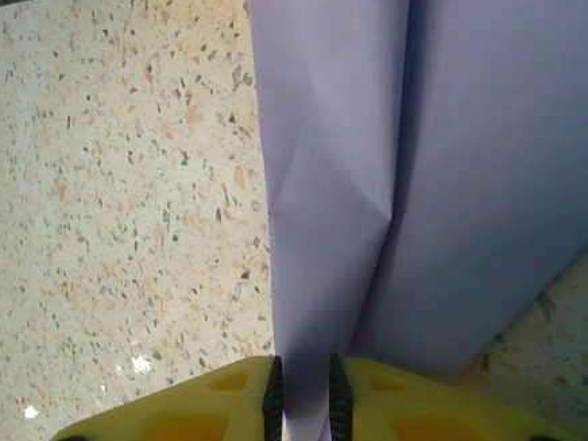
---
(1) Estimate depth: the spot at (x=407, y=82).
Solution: 0.084 m
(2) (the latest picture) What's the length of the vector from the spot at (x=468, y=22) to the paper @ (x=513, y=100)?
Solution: 0.013 m
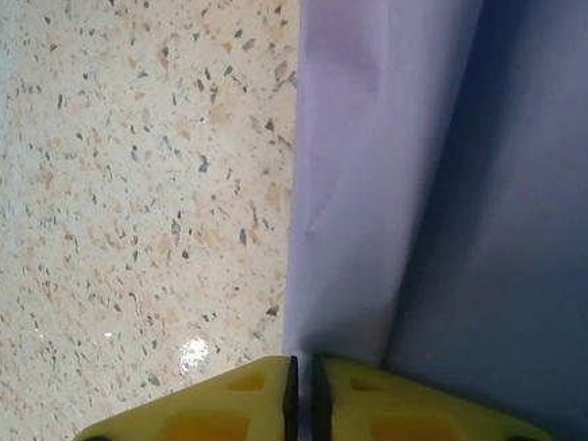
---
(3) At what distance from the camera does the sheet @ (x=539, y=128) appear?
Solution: 0.066 m
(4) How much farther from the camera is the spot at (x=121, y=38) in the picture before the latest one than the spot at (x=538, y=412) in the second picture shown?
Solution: 0.066 m
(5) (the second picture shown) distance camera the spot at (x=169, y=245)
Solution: 0.120 m
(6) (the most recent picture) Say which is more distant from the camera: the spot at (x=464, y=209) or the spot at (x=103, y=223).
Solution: the spot at (x=103, y=223)
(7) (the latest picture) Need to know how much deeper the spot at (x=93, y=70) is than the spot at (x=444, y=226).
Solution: 0.051 m
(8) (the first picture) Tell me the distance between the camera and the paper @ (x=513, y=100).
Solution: 0.074 m
